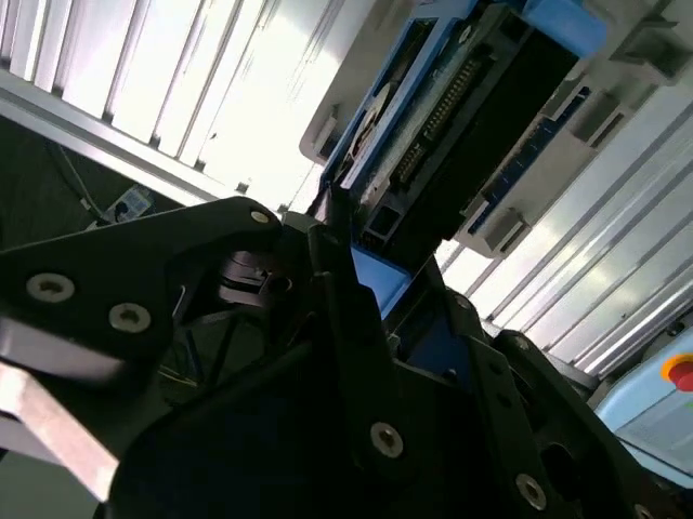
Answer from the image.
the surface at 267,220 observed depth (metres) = 0.11
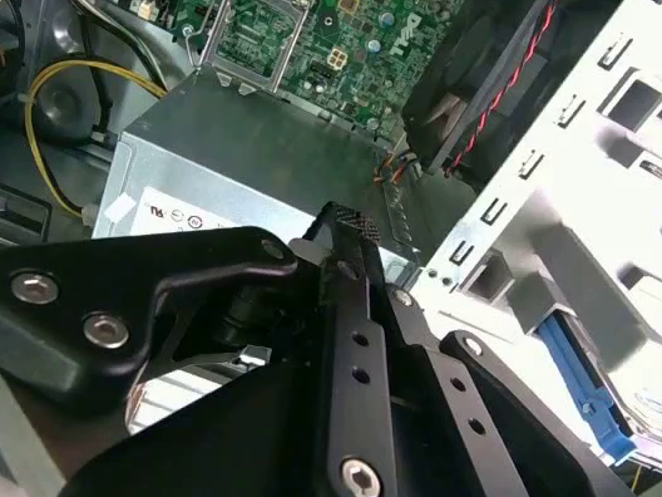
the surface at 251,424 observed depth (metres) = 0.07
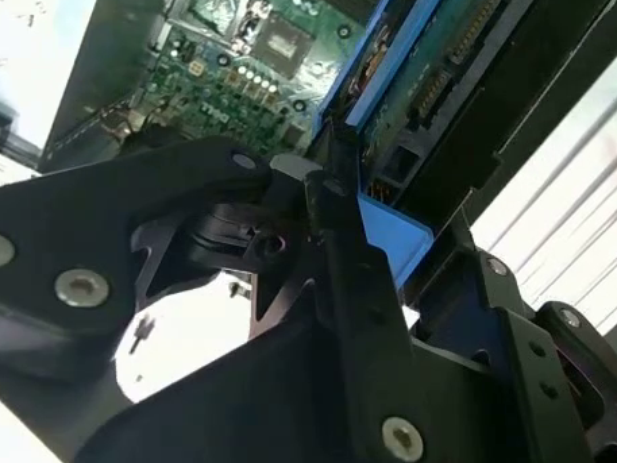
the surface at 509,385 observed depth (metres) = 0.08
